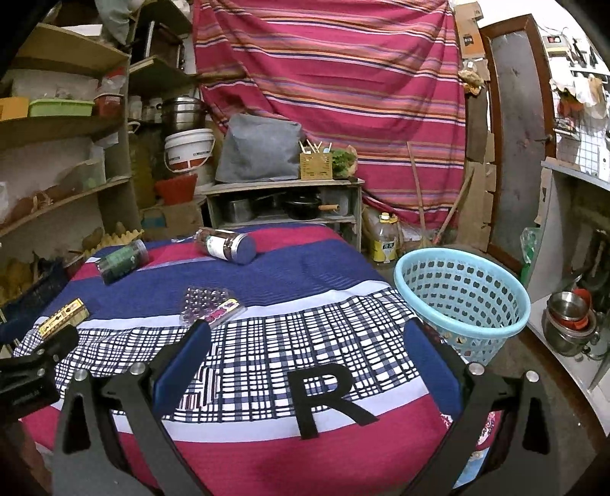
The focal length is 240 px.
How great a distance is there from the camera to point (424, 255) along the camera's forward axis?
1.346ft

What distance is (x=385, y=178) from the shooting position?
4.798 feet

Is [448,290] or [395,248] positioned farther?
[395,248]

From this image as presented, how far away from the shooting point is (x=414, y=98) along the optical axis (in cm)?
122.6

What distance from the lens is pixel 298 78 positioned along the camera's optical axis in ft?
3.739

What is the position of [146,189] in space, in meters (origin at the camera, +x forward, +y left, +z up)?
(0.997, 0.840, 0.320)

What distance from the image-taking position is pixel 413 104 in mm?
1248

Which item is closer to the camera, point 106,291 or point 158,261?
point 106,291

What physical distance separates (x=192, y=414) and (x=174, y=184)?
105.4cm

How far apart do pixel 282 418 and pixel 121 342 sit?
0.797ft

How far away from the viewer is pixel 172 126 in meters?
1.017

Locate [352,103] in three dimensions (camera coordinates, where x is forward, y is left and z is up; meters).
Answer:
(1.237, -0.286, 0.915)

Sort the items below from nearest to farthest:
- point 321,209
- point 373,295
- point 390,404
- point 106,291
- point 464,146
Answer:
point 390,404, point 373,295, point 106,291, point 321,209, point 464,146

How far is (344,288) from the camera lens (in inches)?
13.39

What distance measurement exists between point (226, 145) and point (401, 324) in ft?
3.975

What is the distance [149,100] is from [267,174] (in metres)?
1.007

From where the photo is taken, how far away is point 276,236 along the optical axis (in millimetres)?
523

